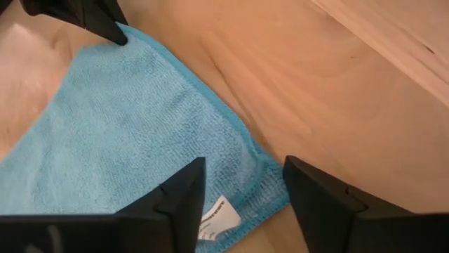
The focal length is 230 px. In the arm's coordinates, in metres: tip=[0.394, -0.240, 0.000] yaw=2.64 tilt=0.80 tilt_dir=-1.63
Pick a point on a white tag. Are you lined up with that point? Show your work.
White tag: at (220, 220)
Where the gripper would land if it went straight down: (251, 170)
Error right in the image ≈ -0.018 m
Error up in the image ≈ -0.024 m
Image right, in the arm's axes = (cos(yaw), sin(yaw)) = (cos(2.64), sin(2.64)) = (-0.877, 0.481)
Image up, in the arm's axes = (-sin(yaw), cos(yaw)) = (-0.481, -0.877)
Move = error right × image right + error up × image up = -0.018 × (-0.877, 0.481) + (-0.024) × (-0.481, -0.877) = (0.027, 0.012) m
New position = tip + move = (0.394, -0.240) + (0.027, 0.012) = (0.421, -0.228) m
Length of the move = √(0.027² + 0.012²) = 0.030 m
Lined up (within 0.02 m)? 0.030 ≥ 0.02, so no
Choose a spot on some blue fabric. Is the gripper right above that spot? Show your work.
Blue fabric: at (135, 118)
Where the gripper would land if it went straight down: (251, 170)
Error right in the image ≈ -0.084 m
Error up in the image ≈ 0.043 m
Image right, in the arm's axes = (cos(yaw), sin(yaw)) = (cos(2.64), sin(2.64)) = (-0.877, 0.481)
Image up, in the arm's axes = (-sin(yaw), cos(yaw)) = (-0.481, -0.877)
Move = error right × image right + error up × image up = -0.084 × (-0.877, 0.481) + 0.043 × (-0.481, -0.877) = (0.053, -0.078) m
New position = tip + move = (0.394, -0.240) + (0.053, -0.078) = (0.447, -0.318) m
Length of the move = √(0.053² + (-0.078)²) = 0.094 m
Lined up (within 0.02 m)? 0.094 ≥ 0.02, so no
